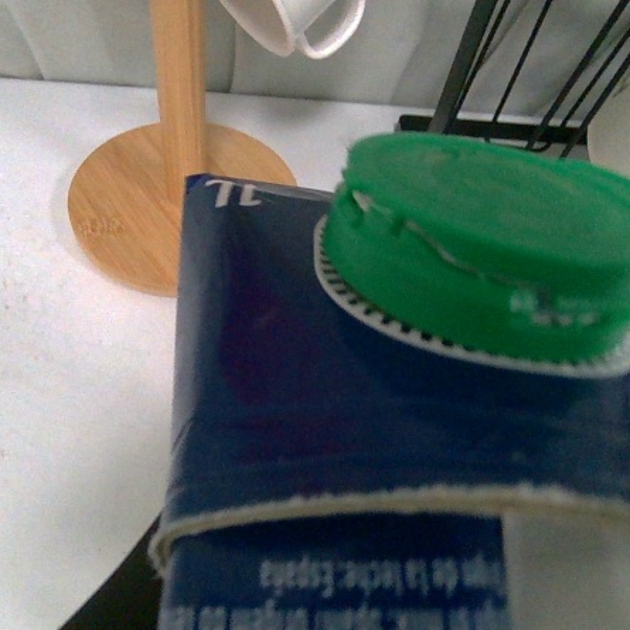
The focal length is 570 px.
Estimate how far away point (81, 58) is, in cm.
34.4
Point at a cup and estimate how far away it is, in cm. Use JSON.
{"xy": [278, 7], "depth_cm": 20.8}
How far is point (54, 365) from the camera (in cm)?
26.0
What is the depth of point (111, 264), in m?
0.278
